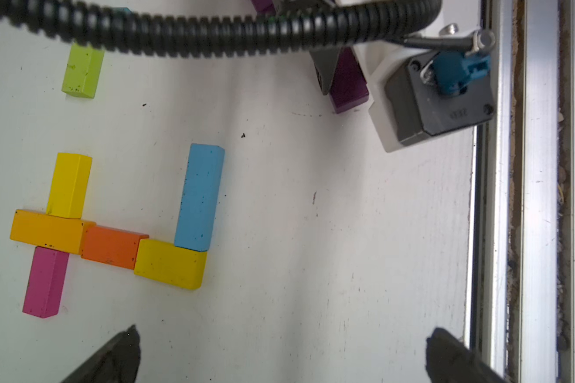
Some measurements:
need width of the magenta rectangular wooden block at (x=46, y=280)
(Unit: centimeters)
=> 3.3
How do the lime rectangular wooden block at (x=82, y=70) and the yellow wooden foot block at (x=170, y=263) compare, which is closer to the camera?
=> yellow wooden foot block
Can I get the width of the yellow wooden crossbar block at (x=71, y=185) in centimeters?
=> 3.5
